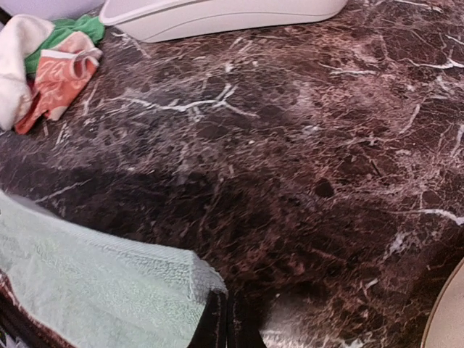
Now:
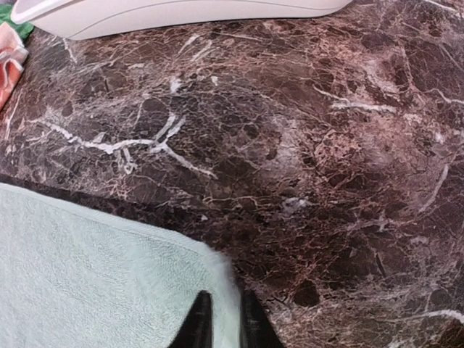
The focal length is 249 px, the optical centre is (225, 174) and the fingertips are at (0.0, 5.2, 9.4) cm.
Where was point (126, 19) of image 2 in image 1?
[191, 27]
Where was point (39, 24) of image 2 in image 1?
[124, 27]
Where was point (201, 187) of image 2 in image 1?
[249, 123]
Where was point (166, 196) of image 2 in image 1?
[225, 132]
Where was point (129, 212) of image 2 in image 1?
[197, 145]
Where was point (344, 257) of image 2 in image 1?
[347, 161]
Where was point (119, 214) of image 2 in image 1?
[190, 147]
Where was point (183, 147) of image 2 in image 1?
[236, 102]
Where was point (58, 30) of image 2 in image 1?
[137, 33]
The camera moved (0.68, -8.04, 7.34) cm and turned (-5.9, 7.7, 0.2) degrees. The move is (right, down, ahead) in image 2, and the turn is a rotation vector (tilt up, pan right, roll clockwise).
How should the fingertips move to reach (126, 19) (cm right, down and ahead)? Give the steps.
Same point in image 1: (191, 27)
Lens distortion: large, but it has little effect on this depth
Without the rotation = (191, 27) rotated by (5.9, -7.7, -0.2) degrees = (152, -15)
Parallax in y = -15 - 19 = -34 px
Pixels from centre = -15 - 174 = -189 px
Depth = (focal length * move down - pixels from centre * move ahead) / parallax = (249 * (-8.04) - (-189) * 7.34) / (-34) = (-2001.96 - (-1387.26)) / (-34) = -614.7 / (-34) = 18.1 cm
Right of the camera: about -8.8 cm
Down from the camera: about -13.9 cm
Offset = (right, down, depth) - fingertips = (-8.8, -13.9, 18.1) - (0.0, 5.2, 9.4) = (-8.8, -19.1, 8.7) cm
Would closing now pinch that exact spot? no
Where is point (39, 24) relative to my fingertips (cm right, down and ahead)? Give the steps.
Same point in image 1: (124, 27)
Lens distortion: too large to triangulate
Depth: about 15.7 cm
Right of the camera: about -17.3 cm
Down from the camera: about -14.0 cm
Offset = (right, down, depth) - fingertips = (-17.3, -14.0, 15.7) - (0.0, 5.2, 9.4) = (-17.3, -19.2, 6.3) cm
Would closing now pinch that exact spot? no
